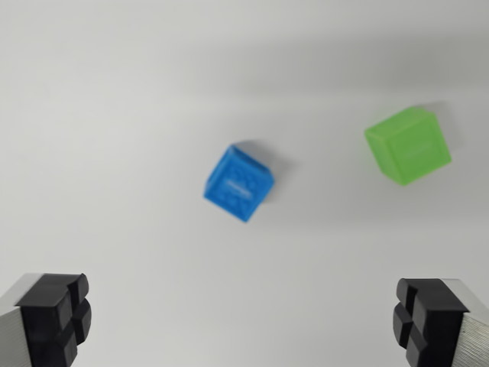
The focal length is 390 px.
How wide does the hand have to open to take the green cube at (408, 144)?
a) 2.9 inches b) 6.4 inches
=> a) 2.9 inches
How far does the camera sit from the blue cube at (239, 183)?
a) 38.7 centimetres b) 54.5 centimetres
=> a) 38.7 centimetres
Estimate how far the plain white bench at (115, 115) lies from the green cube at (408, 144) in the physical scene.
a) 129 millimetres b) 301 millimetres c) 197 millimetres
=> b) 301 millimetres
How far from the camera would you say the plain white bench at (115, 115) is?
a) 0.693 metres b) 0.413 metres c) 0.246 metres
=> b) 0.413 metres
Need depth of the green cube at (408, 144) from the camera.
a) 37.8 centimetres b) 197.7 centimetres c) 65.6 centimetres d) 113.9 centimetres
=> a) 37.8 centimetres
